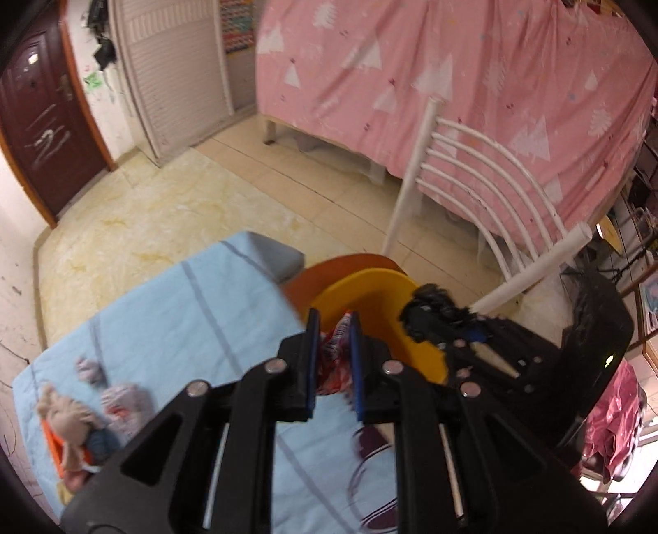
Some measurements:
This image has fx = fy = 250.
Q: Which is further off, the spot at pixel (x=337, y=220) or the spot at pixel (x=331, y=343)?
A: spot at pixel (x=337, y=220)
Q: From this vantage point, how far off is the spot at pixel (x=515, y=213) (centimetres)? Roughly is fine. Digits only.
A: 34
Q: Depth reading at the spot at pixel (x=120, y=212) (centimetres)? Roughly is fine. Digits only.
A: 128
